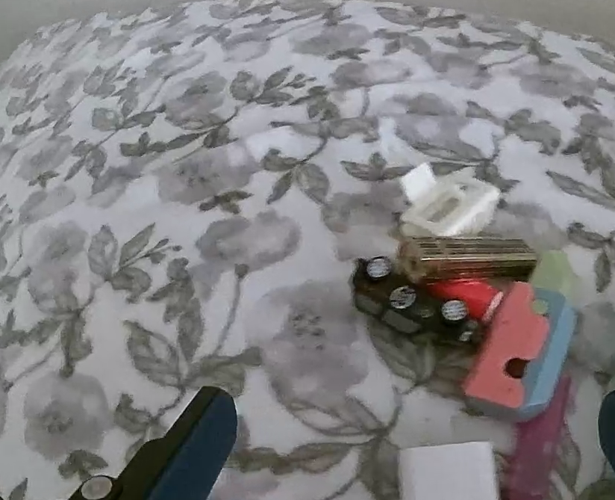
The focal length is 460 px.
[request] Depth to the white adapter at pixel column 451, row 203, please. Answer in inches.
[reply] about 9.8 inches
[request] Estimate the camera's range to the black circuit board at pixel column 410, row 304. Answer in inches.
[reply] about 8.5 inches
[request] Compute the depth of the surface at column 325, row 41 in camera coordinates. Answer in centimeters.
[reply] about 41.4 centimeters
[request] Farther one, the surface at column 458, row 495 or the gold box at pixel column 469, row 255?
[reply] the gold box at pixel column 469, row 255
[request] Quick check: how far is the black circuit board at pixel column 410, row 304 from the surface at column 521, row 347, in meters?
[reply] about 0.058 meters
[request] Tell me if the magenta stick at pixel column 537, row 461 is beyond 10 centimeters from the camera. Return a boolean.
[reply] true
